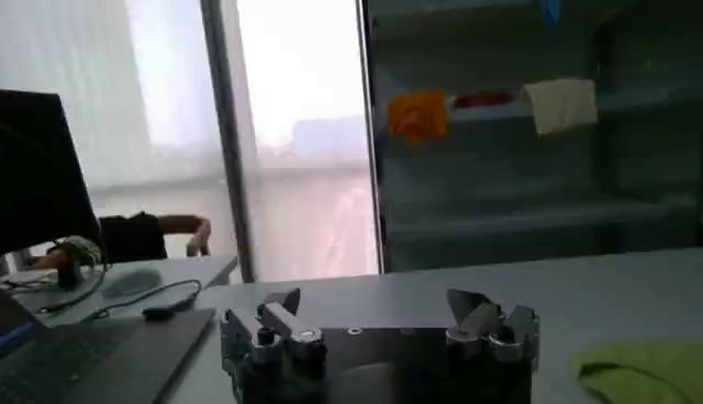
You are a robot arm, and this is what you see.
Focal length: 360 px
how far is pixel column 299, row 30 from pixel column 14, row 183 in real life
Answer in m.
1.27 meters
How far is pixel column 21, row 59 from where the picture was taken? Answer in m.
1.77 meters
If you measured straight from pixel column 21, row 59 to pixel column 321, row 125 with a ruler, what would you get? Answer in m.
1.51 meters
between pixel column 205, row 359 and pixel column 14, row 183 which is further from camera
Pixel column 14, row 183
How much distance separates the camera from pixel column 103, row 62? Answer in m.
1.75 meters
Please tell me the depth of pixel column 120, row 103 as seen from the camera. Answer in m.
1.78 meters
